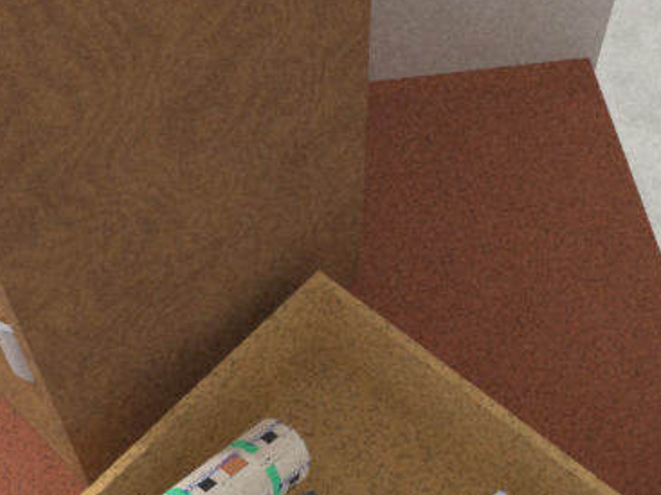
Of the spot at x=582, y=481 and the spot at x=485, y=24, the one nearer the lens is the spot at x=582, y=481.
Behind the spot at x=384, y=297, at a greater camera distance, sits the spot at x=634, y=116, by 1231 millimeters.
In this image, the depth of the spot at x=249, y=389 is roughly 950 millimeters.
